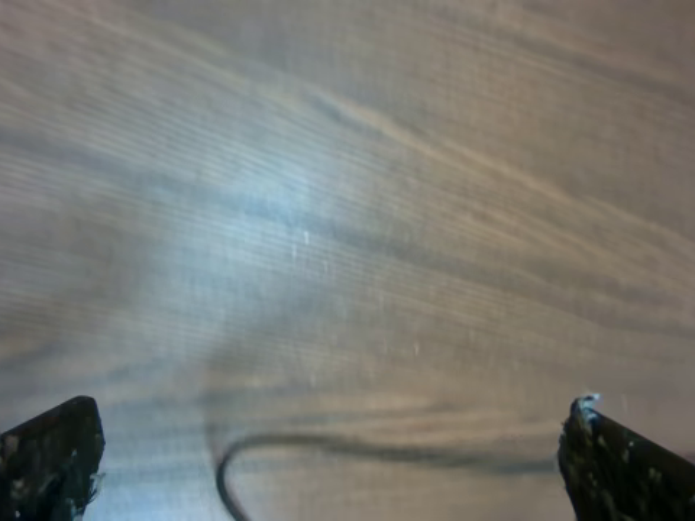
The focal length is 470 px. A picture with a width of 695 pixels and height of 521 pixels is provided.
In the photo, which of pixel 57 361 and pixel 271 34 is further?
pixel 271 34

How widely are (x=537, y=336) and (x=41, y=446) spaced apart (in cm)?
31.7

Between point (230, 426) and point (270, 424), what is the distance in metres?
0.021

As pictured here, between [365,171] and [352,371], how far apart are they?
4.63 inches

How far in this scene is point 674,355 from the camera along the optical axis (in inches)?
15.43

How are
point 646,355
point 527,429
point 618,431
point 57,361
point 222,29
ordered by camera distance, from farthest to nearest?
point 646,355 > point 527,429 > point 222,29 > point 57,361 > point 618,431

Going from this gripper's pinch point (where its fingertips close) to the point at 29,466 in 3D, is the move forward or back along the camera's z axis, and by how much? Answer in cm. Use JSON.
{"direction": "back", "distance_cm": 2.3}

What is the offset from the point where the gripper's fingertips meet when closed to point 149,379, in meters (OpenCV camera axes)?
(-0.096, 0.026, 0.137)

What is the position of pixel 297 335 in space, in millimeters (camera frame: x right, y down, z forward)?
(-28, 42, 262)

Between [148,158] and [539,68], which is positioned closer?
[148,158]

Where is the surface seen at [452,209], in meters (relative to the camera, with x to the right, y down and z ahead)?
(0.067, -0.033, 0.303)

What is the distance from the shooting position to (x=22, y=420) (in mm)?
210

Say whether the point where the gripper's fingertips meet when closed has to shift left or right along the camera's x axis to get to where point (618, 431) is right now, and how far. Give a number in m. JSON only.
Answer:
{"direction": "right", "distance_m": 0.049}

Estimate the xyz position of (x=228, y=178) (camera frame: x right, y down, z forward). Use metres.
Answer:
(-0.063, -0.043, 0.247)

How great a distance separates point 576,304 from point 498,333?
75 mm

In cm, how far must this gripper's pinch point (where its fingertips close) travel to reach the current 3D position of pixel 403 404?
20.5

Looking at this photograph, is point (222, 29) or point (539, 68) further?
point (539, 68)

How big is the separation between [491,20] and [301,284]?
0.720 ft

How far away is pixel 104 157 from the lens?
0.224 meters

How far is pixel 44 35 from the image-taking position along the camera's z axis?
0.213 m

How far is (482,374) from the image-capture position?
1.027 ft

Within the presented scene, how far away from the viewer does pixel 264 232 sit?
0.836 ft

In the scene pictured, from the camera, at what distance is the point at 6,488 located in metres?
0.067

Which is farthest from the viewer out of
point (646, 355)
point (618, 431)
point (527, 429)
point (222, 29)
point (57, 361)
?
point (646, 355)

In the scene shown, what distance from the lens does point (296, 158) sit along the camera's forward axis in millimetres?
262

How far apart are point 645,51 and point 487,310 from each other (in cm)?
25.6

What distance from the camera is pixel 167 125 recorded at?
235 mm
